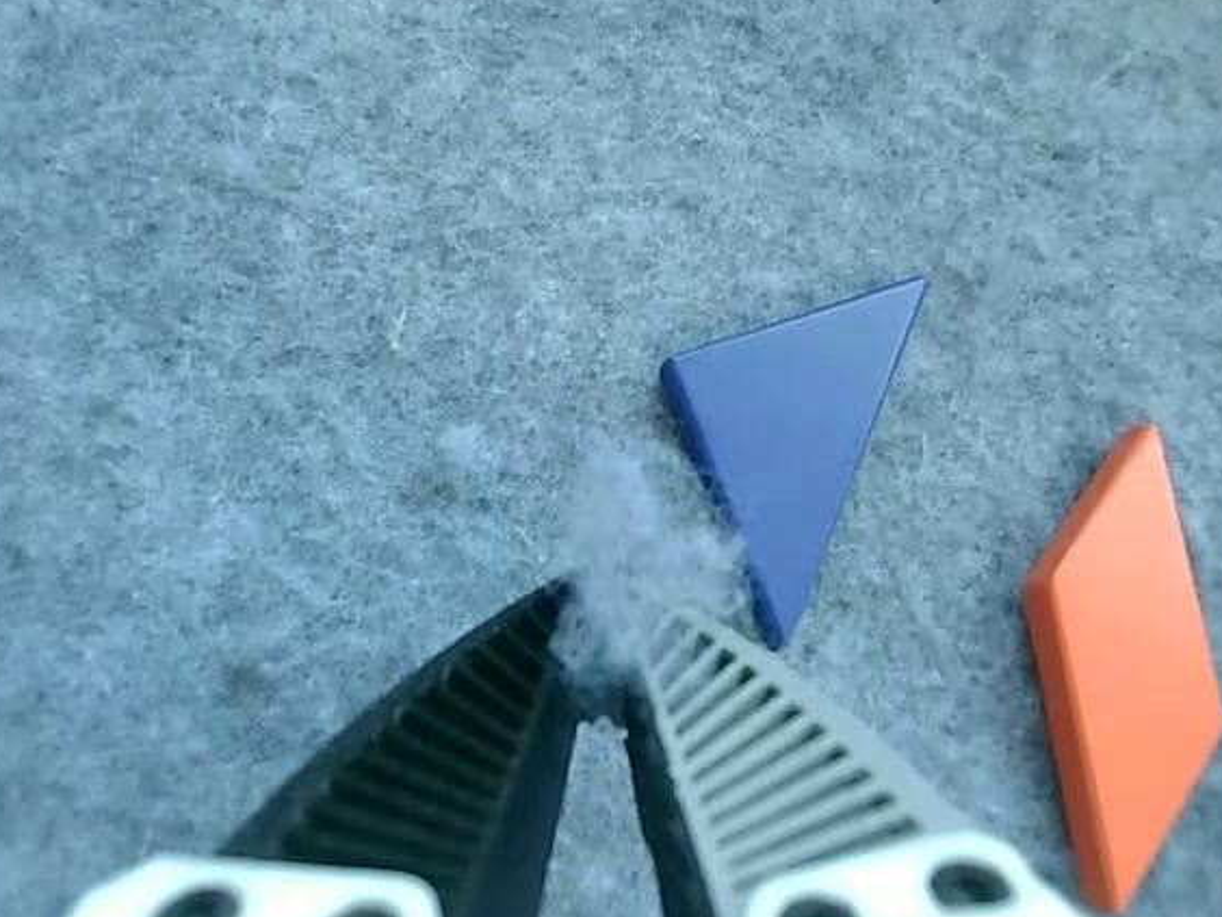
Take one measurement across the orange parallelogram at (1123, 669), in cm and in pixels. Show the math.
True size ≈ 2.6 cm
Endpoints: (1040, 686), (1212, 652)
Apparent size = √((1212 - 1040)² + (686 - 652)²) = 175 px
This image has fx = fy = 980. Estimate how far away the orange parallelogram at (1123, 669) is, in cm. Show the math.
Distance from the camera = focal length × true size / apparent size = 980 × 2.6 / 175 = 14.6 cm
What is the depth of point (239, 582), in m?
0.137
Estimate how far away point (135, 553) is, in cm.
13.6
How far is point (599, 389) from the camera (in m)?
0.151
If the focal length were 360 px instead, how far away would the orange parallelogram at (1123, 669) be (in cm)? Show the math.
Distance from the camera = focal length × true size / apparent size = 360 × 2.6 / 175 = 5.3 cm
